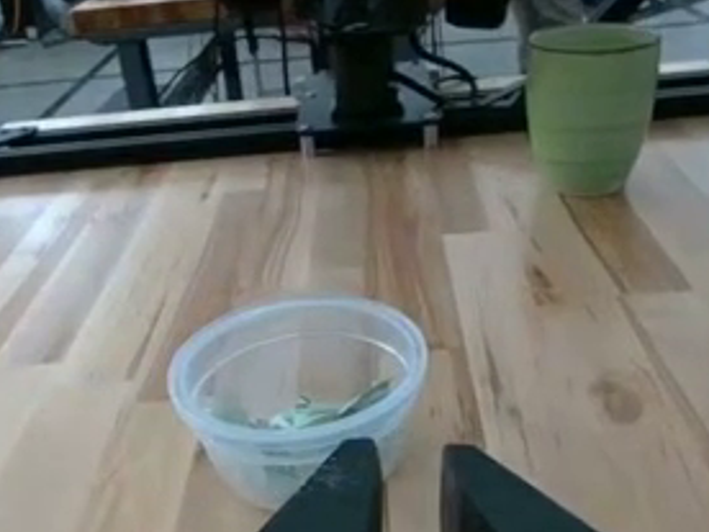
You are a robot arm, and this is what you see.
Quick one: is the opaque green cup seen at (589,83) under 16 centimetres wide? Reply YES or NO.
YES
How long is the opaque green cup seen at (589,83), as best you can tell? (Unit: centimetres) Number only.
12
Can you tell how far the opaque green cup seen at (589,83) is from the camera? (Unit: centimetres) Number only.
55
